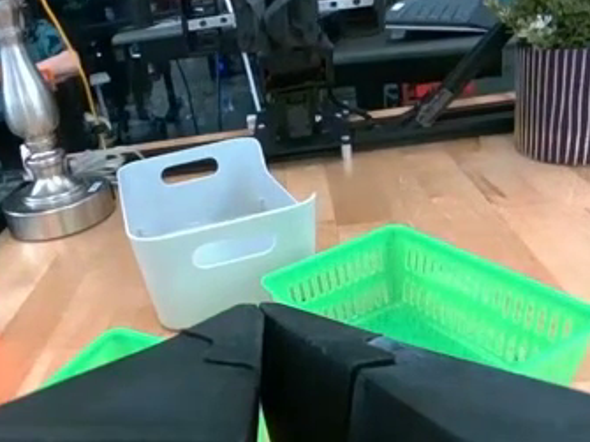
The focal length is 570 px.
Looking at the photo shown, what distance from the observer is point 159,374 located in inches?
2.34

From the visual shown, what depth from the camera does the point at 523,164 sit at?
65.0 centimetres

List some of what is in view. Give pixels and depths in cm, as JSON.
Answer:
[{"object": "green basket", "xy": [441, 298], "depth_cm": 38.4}, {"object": "upright grey basket", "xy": [212, 228], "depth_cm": 37.2}]

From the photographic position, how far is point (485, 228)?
1.706 ft

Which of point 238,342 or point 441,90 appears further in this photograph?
point 441,90

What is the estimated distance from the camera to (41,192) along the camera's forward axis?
0.62 metres

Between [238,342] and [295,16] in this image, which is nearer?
[238,342]

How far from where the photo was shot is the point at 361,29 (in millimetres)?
549

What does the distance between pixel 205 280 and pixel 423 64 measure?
711mm

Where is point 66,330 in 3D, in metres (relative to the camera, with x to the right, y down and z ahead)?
(-0.179, 0.086, 0.425)

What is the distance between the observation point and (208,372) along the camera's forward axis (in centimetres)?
6.2

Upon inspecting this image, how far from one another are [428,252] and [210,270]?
0.469 ft

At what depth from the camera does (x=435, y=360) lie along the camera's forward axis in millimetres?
69

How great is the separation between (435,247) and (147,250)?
0.610 feet

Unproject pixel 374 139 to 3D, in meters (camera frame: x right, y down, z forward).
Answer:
(0.096, -0.102, 0.744)

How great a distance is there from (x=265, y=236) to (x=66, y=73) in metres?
2.19

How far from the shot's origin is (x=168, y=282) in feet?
1.25

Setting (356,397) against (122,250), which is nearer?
(356,397)
